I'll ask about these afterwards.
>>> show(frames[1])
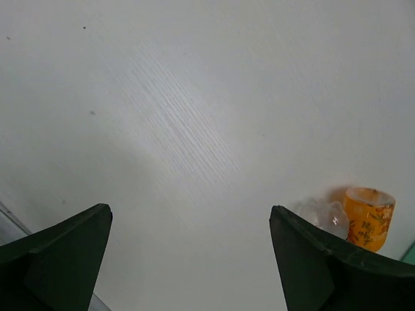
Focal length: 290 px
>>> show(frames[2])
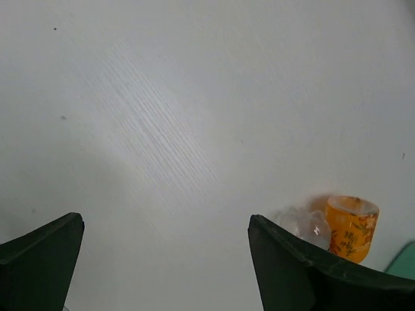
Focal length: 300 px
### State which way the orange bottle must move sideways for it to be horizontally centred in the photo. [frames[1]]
left

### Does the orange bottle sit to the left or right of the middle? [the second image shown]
right

